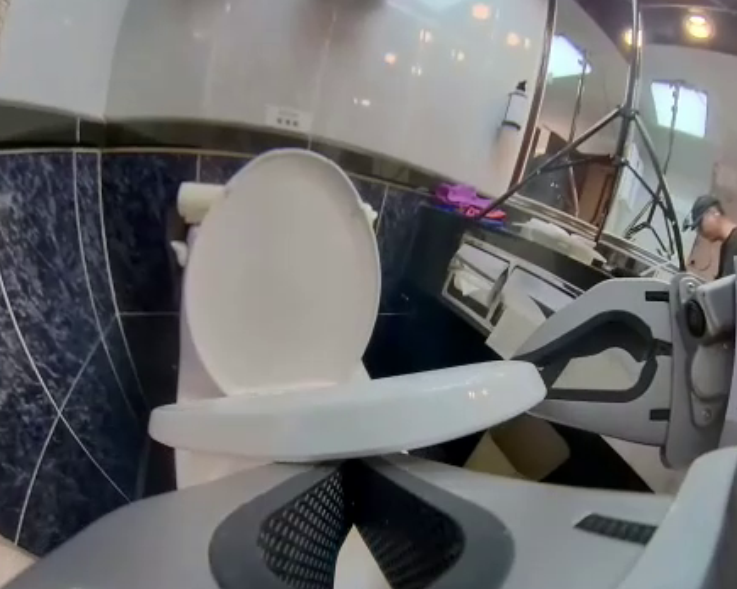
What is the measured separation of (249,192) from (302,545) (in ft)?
1.429

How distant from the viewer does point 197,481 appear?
10.39 inches

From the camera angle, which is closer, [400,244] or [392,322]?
[400,244]

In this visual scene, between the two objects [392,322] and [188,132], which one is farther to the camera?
[392,322]

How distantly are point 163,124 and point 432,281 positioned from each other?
0.752 meters

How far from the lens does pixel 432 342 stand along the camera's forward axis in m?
1.055

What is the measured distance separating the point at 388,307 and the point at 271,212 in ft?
1.802

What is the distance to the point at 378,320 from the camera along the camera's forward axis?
878 millimetres

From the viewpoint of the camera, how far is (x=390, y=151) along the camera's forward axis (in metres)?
0.635

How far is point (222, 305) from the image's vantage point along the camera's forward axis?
391 millimetres

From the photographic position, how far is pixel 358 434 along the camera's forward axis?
82 millimetres

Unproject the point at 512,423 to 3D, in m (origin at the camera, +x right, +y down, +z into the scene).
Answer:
(0.495, 0.427, 0.744)

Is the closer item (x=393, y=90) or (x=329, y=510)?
(x=329, y=510)

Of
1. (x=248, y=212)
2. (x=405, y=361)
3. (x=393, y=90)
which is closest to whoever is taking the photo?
(x=248, y=212)

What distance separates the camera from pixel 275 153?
1.226 ft

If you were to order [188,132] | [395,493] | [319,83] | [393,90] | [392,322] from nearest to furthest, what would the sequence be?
[395,493], [188,132], [319,83], [393,90], [392,322]

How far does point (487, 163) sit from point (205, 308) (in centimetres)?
89.0

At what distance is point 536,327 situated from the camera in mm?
438

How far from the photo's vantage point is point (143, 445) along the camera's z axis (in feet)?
1.763

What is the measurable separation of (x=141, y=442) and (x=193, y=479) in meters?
0.548

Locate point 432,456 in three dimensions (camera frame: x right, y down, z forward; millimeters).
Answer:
(254, 610, 851)

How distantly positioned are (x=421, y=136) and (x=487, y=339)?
55.4cm

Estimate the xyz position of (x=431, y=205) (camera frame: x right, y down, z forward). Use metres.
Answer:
(0.182, -0.259, 0.724)
